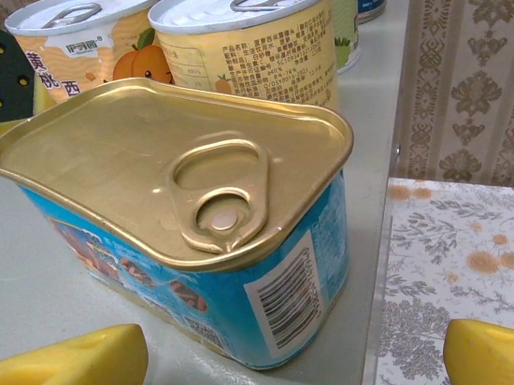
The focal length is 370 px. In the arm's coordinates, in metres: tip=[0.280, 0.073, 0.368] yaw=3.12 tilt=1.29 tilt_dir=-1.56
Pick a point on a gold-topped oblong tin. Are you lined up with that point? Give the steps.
Gold-topped oblong tin: at (100, 154)
Where the gripper would land if lowered vertically: (296, 339)
Offset right in the image ≈ -0.043 m
Offset up in the image ≈ 0.030 m
Image right, in the arm's axes = (cos(yaw), sin(yaw)) = (cos(3.12), sin(3.12)) = (-1.000, 0.022)
Image up, in the arm's axes = (-sin(yaw), cos(yaw)) = (-0.022, -1.000)
Move = offset right * image right + offset up * image up = -0.043 * (-1.000, 0.022) + 0.030 * (-0.022, -1.000) = (0.042, -0.031) m
Goal = tip + move = (0.280, 0.073) + (0.042, -0.031) = (0.322, 0.042) m
Distance to move = sqrt(0.042^2 + (-0.031)^2) = 0.052 m
Lined up (within 0.02 m)? 0.052 >= 0.02, so no
